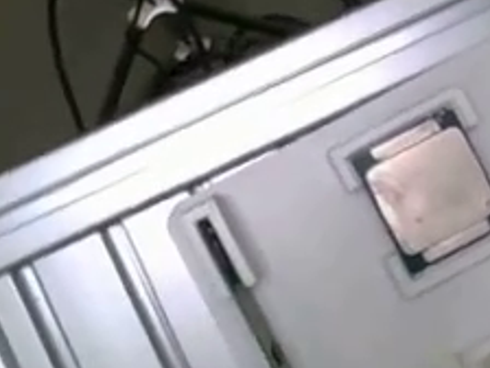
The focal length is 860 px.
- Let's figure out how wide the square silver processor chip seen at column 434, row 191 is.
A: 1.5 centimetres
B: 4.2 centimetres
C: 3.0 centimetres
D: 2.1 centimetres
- B
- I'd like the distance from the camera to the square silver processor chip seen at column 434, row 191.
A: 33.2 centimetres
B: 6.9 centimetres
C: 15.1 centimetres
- A
